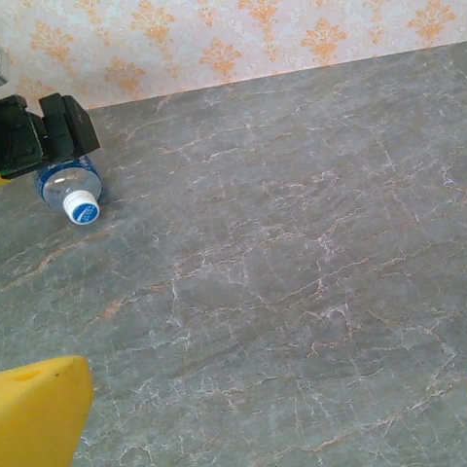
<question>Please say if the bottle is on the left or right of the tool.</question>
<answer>left</answer>
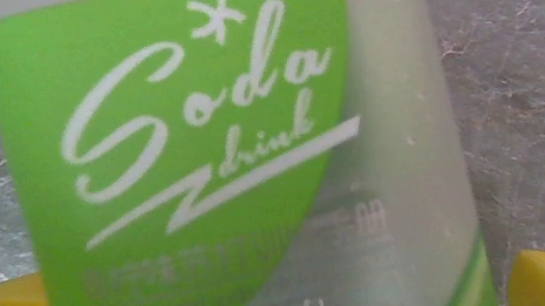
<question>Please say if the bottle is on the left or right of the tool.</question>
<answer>left</answer>
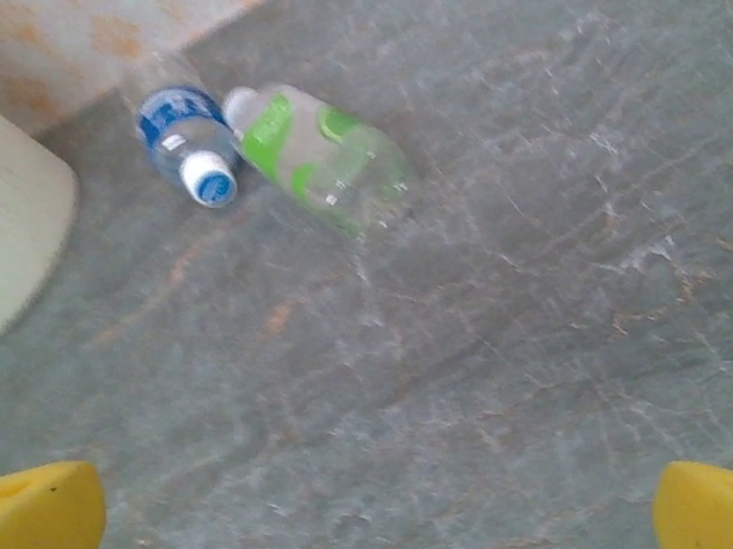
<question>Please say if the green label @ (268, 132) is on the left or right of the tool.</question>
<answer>left</answer>
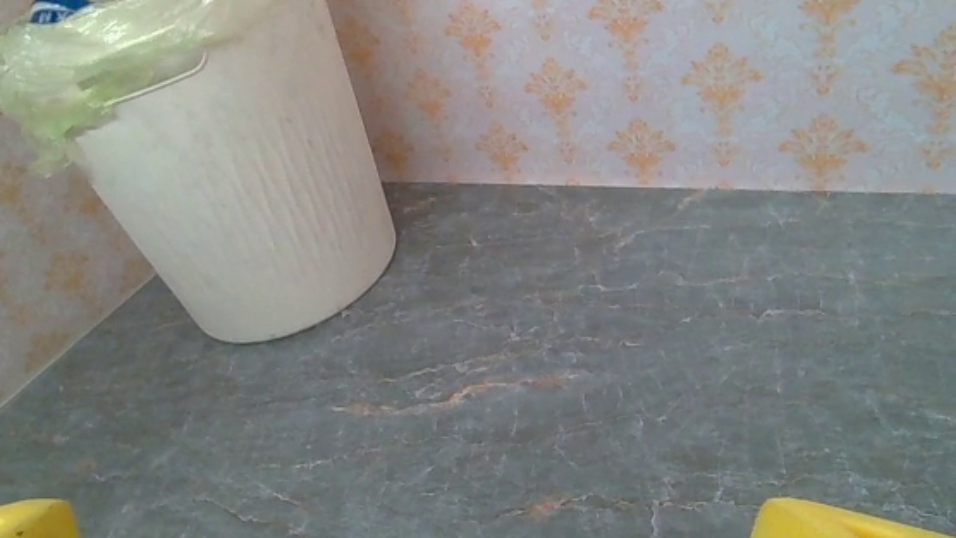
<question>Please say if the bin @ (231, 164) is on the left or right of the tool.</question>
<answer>left</answer>
